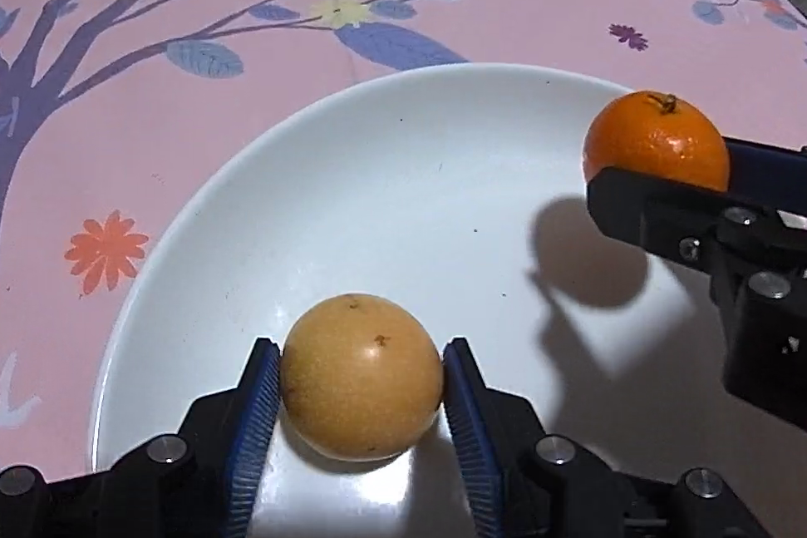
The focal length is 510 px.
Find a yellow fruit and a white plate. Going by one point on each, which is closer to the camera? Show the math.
Yellow fruit: at (361, 374), depth ≈ 10.0 cm
White plate: at (282, 178), depth ≈ 15.2 cm
Compare the depths: 10.0 < 15.2
Closer to the camera: yellow fruit
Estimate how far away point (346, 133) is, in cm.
16.3
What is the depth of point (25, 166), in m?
0.190
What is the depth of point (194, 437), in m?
0.079
